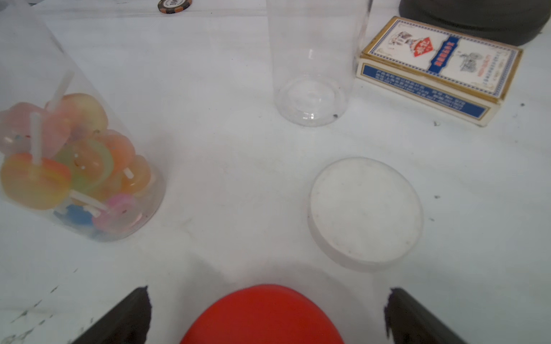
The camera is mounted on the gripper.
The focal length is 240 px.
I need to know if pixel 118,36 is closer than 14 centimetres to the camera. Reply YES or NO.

NO

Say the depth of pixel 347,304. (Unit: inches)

About 4.4 inches

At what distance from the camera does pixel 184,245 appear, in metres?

About 0.129 metres

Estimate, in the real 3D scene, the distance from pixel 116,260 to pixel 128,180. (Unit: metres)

About 0.043 metres

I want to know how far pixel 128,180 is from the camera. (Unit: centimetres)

About 11.9 centimetres

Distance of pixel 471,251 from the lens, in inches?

About 4.7 inches

